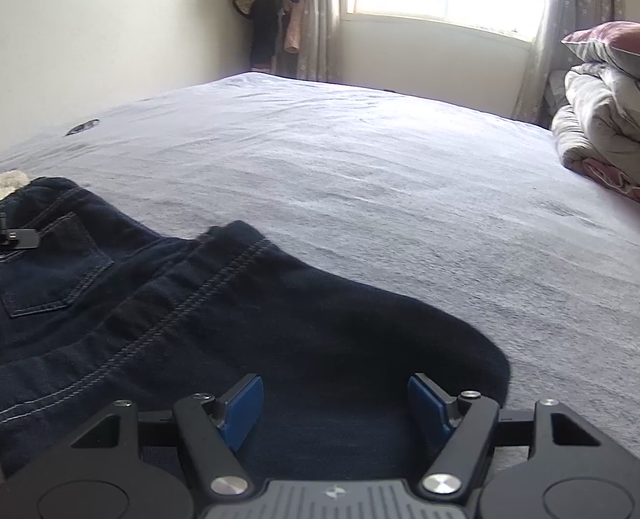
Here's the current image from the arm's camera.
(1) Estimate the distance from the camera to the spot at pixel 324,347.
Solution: ~18.2 centimetres
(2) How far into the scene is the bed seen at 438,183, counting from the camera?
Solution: ~48.0 centimetres
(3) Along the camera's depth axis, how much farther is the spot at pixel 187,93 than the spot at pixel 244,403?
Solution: ~108.6 centimetres
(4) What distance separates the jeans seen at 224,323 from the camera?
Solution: ~19.2 centimetres
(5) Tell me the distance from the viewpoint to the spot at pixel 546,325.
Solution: ~23.7 centimetres
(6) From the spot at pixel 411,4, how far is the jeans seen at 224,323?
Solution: ~270.2 centimetres
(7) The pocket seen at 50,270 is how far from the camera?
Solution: ~25.2 centimetres
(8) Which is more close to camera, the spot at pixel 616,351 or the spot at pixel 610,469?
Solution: the spot at pixel 610,469
